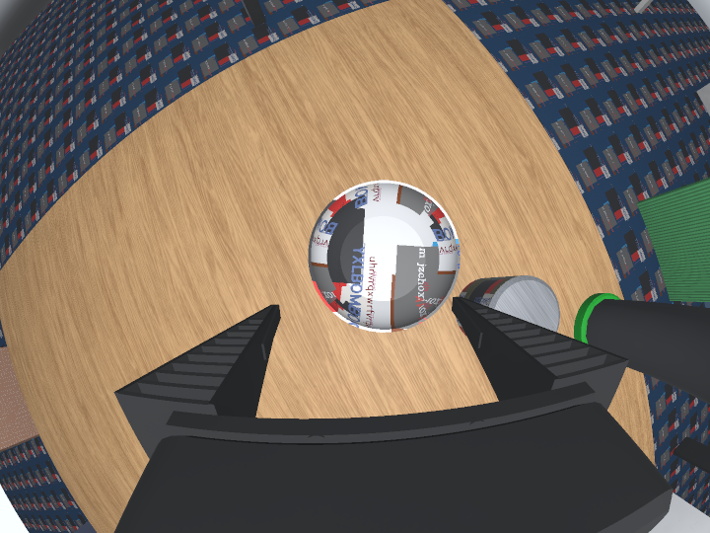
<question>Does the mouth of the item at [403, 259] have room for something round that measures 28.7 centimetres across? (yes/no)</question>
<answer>no</answer>
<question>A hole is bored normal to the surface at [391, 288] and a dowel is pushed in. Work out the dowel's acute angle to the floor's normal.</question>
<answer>0°</answer>
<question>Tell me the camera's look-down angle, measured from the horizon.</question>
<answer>86°</answer>
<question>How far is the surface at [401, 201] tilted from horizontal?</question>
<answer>52°</answer>
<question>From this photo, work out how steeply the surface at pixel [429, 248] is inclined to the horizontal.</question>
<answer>39°</answer>
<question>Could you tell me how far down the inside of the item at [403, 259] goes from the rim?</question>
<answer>4.1 centimetres</answer>
